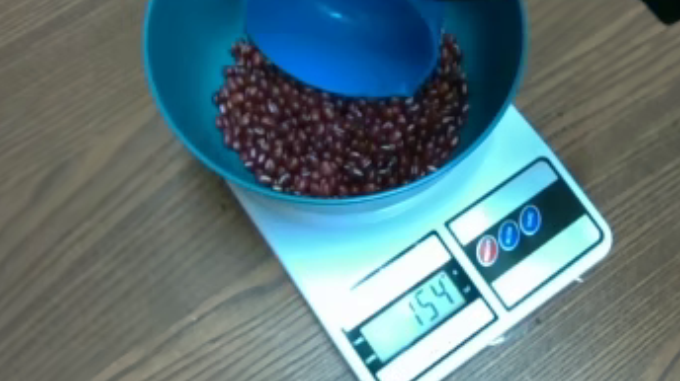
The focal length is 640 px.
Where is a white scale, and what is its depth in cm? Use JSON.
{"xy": [425, 271], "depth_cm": 32.7}
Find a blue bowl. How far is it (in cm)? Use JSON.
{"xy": [192, 30], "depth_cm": 30.7}
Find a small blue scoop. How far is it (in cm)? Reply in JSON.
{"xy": [340, 18], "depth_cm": 28.5}
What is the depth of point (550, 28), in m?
0.40
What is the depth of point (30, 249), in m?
0.35
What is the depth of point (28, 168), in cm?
36.2
